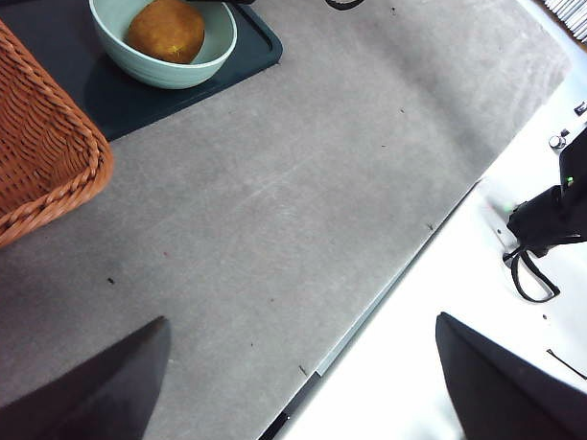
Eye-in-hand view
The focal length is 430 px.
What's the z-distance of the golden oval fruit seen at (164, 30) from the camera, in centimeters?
37.6 cm

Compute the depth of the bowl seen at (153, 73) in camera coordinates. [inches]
14.5 in

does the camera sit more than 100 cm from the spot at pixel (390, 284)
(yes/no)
no

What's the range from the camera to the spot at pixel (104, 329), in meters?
0.301 m

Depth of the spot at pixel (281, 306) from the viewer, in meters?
0.359 m

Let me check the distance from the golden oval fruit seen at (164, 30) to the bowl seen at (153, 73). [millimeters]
40 mm

